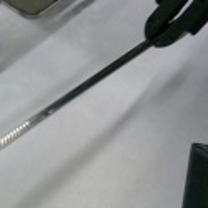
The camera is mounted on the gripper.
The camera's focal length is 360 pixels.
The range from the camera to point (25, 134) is 236 millimeters.
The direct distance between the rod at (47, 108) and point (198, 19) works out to 107 millimeters.
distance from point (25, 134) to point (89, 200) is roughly 60 millimeters
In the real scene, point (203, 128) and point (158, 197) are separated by 79 millimeters, point to point.
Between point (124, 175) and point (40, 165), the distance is 56 millimeters.
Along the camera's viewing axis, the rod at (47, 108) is 247 millimeters out.
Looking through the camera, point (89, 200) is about 221 millimeters away.
